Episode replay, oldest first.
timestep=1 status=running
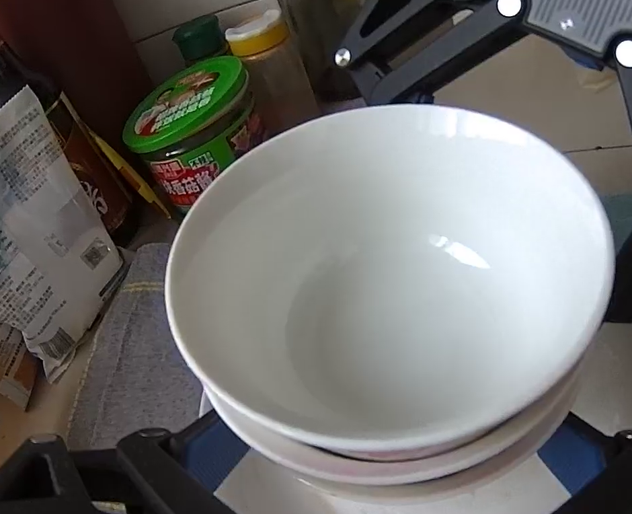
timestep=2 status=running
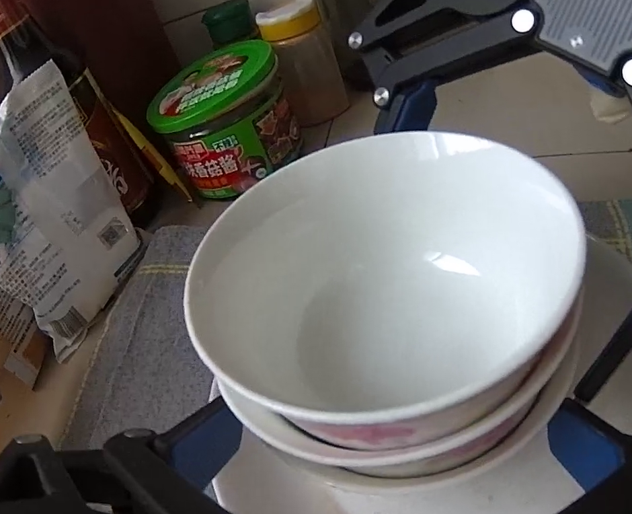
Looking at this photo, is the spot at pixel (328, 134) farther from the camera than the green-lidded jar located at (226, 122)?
yes
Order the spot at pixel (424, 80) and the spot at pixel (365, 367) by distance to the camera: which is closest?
spot at pixel (365, 367)
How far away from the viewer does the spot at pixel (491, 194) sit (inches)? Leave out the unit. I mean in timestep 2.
5.6
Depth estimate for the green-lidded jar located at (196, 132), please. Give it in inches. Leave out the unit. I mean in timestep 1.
12.8
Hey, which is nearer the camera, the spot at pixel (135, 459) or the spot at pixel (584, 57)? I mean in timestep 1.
spot at pixel (135, 459)
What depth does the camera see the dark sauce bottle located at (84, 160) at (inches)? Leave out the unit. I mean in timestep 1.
13.3
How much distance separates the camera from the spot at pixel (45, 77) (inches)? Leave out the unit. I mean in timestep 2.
10.9
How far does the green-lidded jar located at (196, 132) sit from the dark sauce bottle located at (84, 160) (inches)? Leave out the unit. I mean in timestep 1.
3.6
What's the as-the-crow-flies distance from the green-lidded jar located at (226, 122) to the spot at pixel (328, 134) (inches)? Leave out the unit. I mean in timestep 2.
3.9
